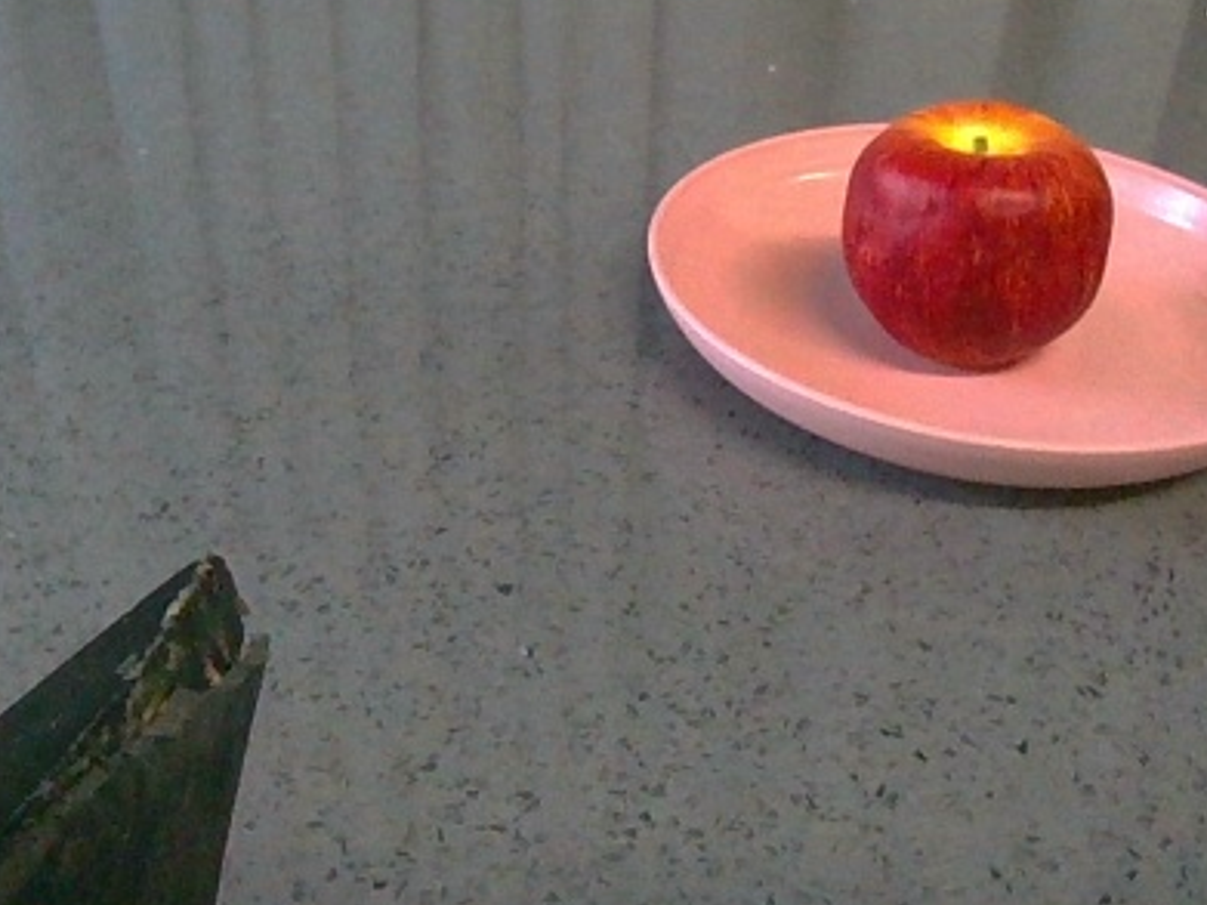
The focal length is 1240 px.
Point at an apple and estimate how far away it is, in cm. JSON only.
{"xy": [980, 202], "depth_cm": 30.8}
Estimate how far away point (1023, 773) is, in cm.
23.0
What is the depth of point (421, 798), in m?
0.223
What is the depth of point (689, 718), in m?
0.240
